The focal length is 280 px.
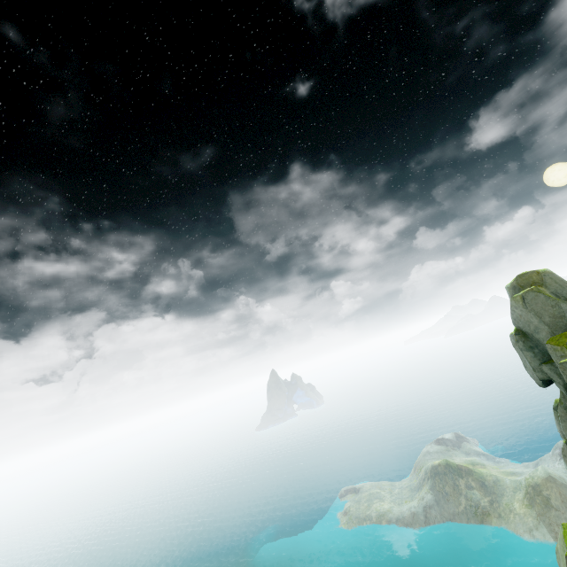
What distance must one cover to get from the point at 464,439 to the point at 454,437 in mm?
1927

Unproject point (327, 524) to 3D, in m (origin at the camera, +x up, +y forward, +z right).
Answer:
(-48.33, 56.75, 8.78)

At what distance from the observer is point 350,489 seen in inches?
2601

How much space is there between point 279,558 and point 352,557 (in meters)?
16.5

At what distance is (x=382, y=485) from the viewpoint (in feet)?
203

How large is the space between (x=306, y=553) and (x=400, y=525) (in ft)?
61.0

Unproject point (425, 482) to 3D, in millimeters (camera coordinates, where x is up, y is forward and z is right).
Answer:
(-37687, 53719, 26943)

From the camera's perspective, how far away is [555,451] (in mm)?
48500

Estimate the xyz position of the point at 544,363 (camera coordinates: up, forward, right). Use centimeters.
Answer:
(-433, 1530, 1408)

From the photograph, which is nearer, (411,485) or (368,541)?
(368,541)

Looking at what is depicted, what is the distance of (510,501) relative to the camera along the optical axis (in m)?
42.9

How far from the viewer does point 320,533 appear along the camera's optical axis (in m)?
55.0

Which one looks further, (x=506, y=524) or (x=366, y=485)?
(x=366, y=485)

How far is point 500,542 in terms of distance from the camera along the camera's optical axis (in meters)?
40.2

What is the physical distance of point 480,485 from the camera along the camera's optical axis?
47.0 metres

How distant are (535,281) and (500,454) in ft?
259

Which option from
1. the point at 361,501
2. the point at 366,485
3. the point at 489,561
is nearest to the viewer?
the point at 489,561

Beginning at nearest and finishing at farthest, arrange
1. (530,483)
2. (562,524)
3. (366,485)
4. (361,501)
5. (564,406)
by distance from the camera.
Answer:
1. (564,406)
2. (562,524)
3. (530,483)
4. (361,501)
5. (366,485)

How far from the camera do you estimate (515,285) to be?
16.9 meters

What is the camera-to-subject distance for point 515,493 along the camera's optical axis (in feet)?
142

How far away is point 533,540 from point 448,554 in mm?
11901

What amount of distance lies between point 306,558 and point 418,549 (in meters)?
20.9
